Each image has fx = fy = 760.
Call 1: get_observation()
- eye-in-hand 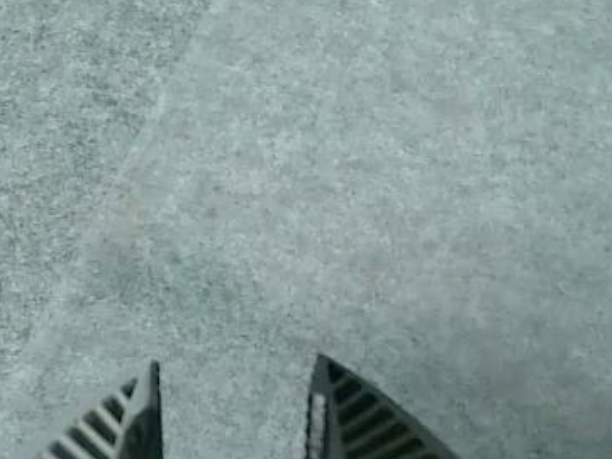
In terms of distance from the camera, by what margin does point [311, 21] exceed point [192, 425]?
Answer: ~0.054m
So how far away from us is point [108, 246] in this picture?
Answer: ~0.283m
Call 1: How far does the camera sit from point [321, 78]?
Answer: ~0.310m
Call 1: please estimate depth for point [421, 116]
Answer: ~0.307m
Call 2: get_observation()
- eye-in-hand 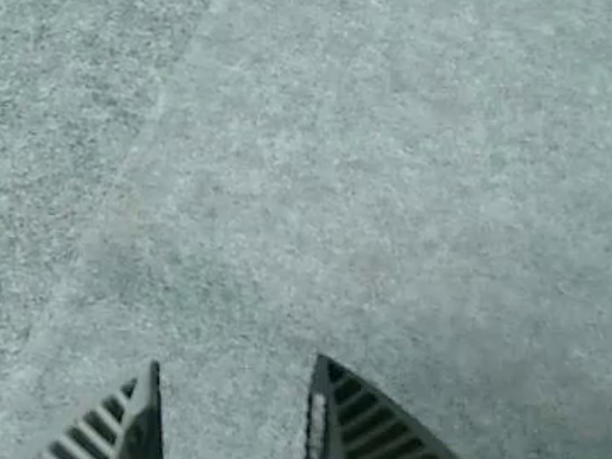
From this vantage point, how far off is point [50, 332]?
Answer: ~0.271m
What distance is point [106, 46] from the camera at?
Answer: ~0.310m
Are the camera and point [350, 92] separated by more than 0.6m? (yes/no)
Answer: No
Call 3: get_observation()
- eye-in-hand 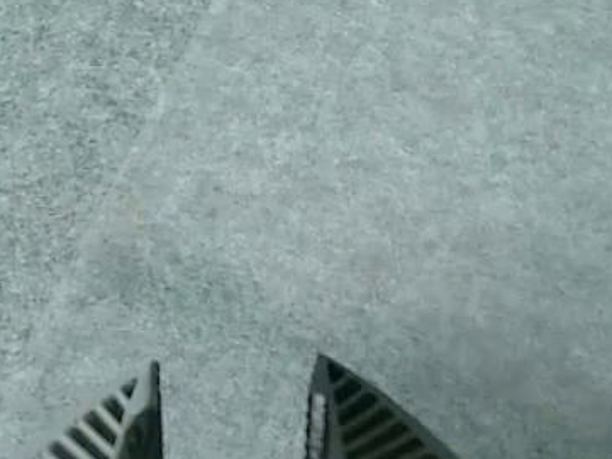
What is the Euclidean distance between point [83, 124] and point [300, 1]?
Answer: ~0.102m
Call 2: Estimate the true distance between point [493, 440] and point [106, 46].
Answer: ~0.211m
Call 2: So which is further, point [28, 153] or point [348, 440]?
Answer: Point [28, 153]
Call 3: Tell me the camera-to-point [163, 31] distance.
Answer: ~0.313m
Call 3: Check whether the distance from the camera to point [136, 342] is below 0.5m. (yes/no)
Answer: Yes
